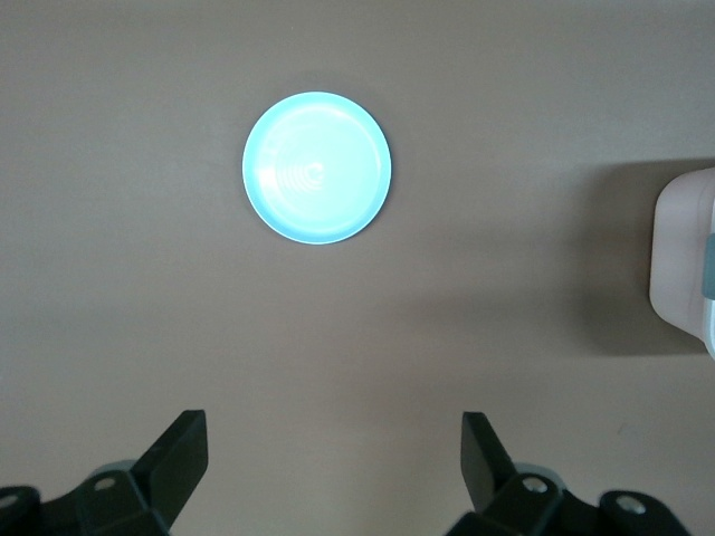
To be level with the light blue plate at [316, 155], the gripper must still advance 402 millimeters.
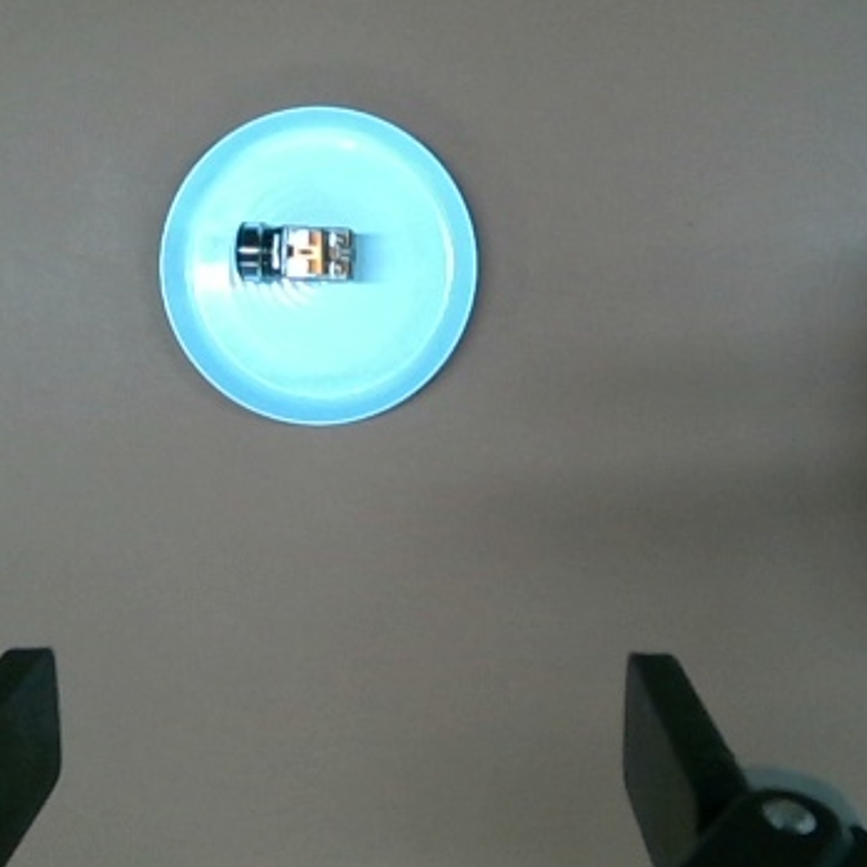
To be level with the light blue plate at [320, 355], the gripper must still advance 420 millimeters.
